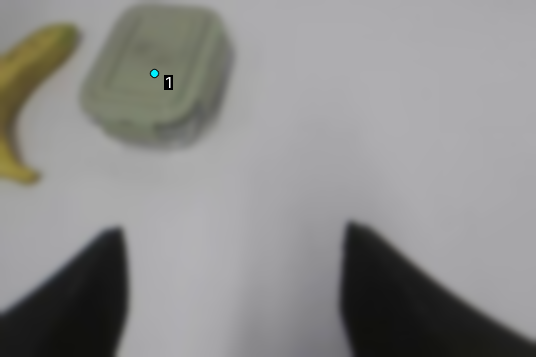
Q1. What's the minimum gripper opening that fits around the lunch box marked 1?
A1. 10.8 centimetres

